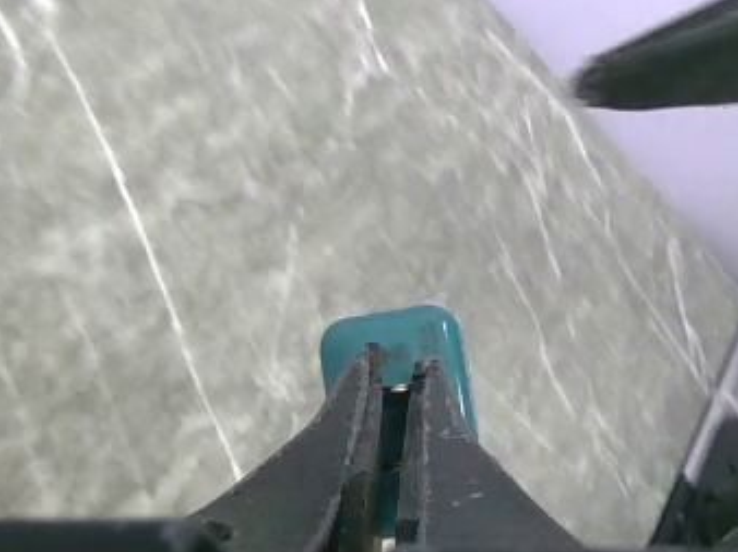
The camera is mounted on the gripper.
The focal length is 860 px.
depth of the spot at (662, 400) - 55 centimetres
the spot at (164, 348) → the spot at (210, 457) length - 5 centimetres
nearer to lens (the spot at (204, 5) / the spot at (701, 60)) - the spot at (701, 60)
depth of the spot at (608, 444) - 50 centimetres
